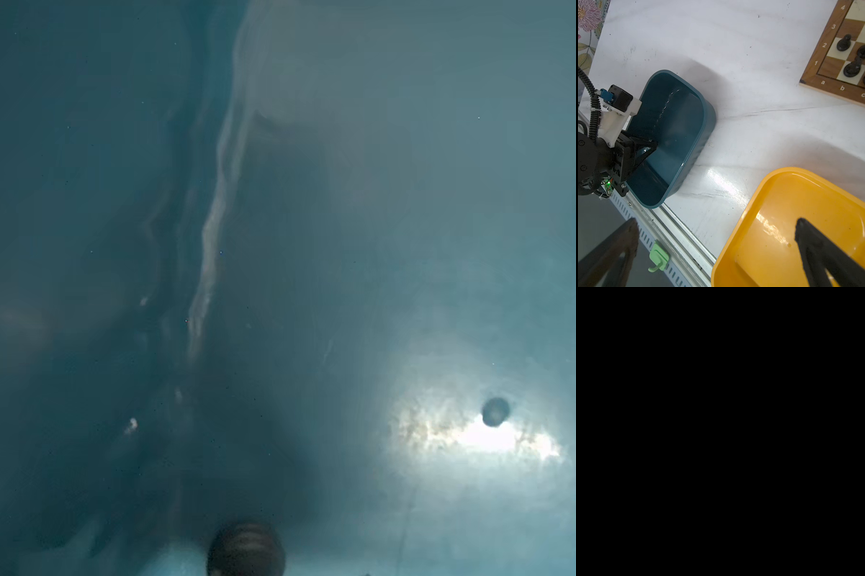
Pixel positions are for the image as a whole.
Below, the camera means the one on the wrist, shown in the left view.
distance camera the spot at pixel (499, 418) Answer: 10.7 centimeters
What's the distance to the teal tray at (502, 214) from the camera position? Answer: 9.9 centimeters
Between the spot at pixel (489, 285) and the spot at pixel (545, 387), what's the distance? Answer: 2.6 centimeters
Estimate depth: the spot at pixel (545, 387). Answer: 10.5 centimeters
